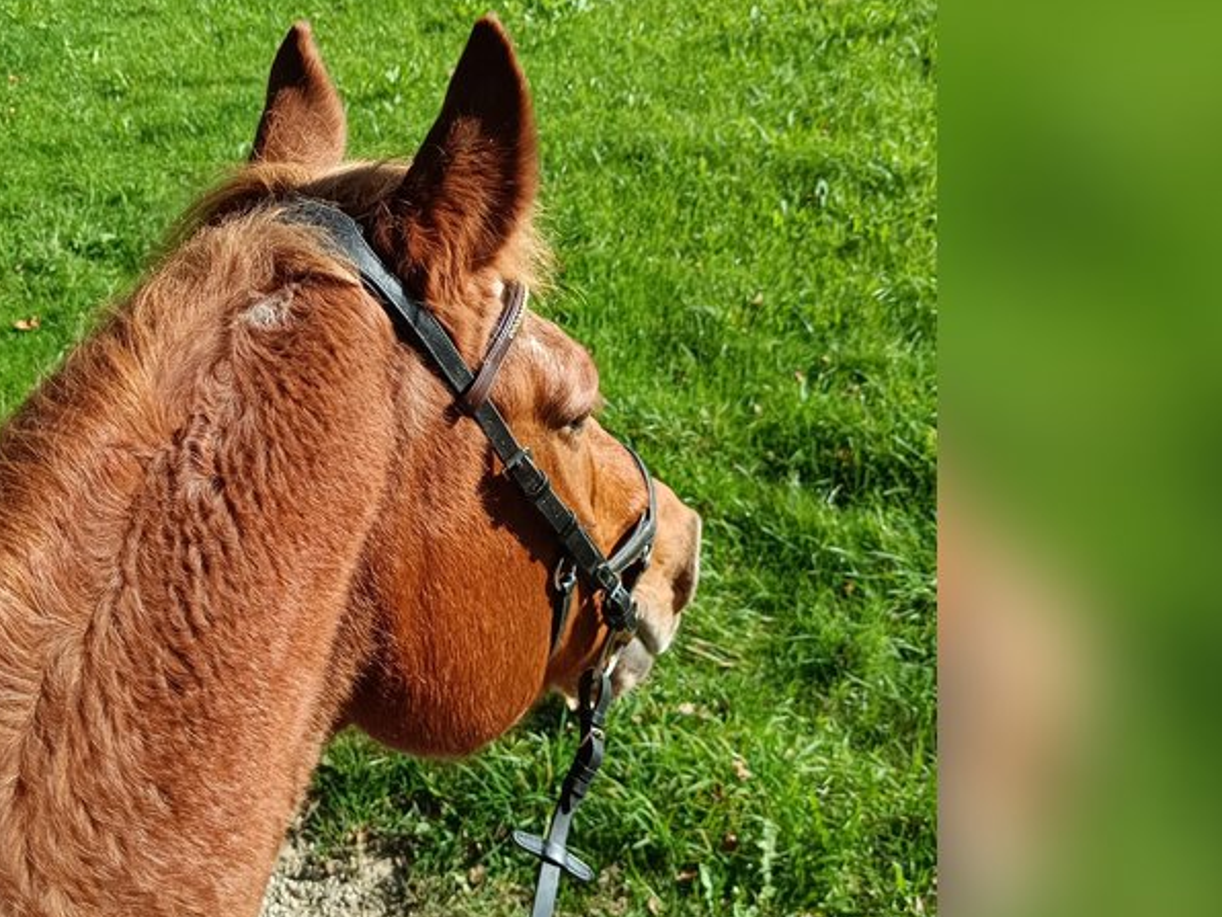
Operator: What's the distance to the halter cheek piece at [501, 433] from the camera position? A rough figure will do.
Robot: Roughly 141 cm.
